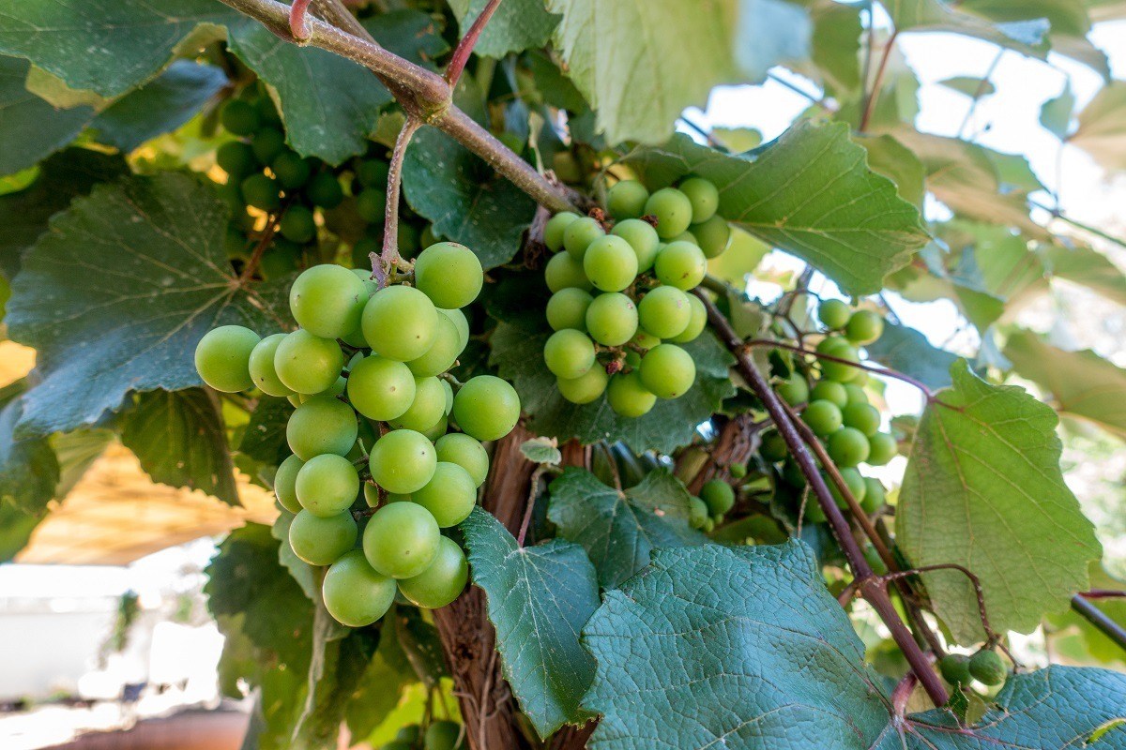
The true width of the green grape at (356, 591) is 0.6 in.
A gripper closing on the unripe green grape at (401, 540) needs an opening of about 0.7 in.
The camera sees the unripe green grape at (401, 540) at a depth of 7.1 in.
